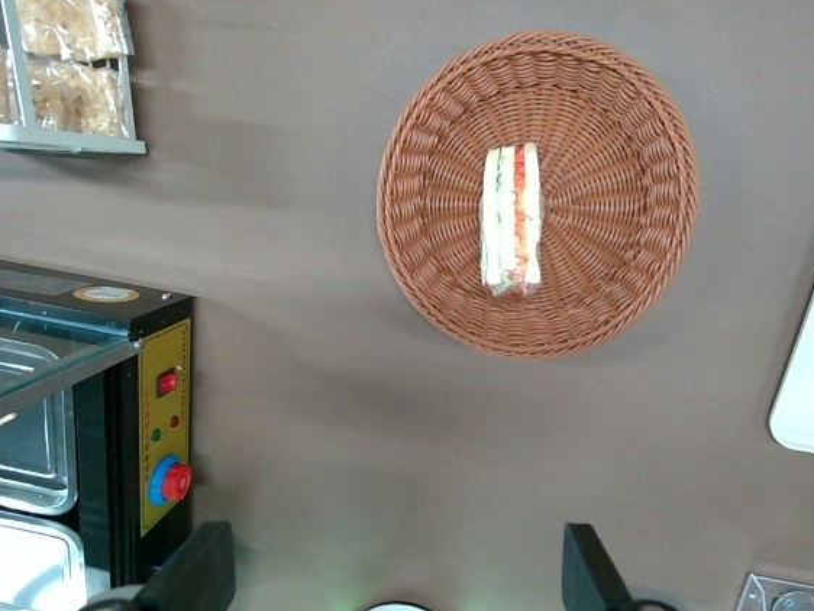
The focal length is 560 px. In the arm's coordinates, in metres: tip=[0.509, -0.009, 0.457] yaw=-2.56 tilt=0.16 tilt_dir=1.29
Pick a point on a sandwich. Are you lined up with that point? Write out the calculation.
Sandwich: pixel (512, 217)
Spot straight below the gripper: (481, 289)
Gap right in the picture ≈ 0.031 m
Gap up in the picture ≈ 0.076 m
Picture right, in the arm's axes = (cos(yaw), sin(yaw)) = (cos(-2.56), sin(-2.56)) = (-0.836, -0.549)
Picture up, in the arm's axes = (-sin(yaw), cos(yaw)) = (0.549, -0.836)
Move = gap right · picture right + gap up · picture up = 0.031 · (-0.836, -0.549) + 0.076 · (0.549, -0.836) = (0.016, -0.081) m
Goal = tip + move = (0.509, -0.009) + (0.016, -0.081) = (0.525, -0.090) m
Length of the move = √(0.016² + (-0.081)²) = 0.083 m
Lined up (within 0.02 m)? 0.083 ≥ 0.02, so no
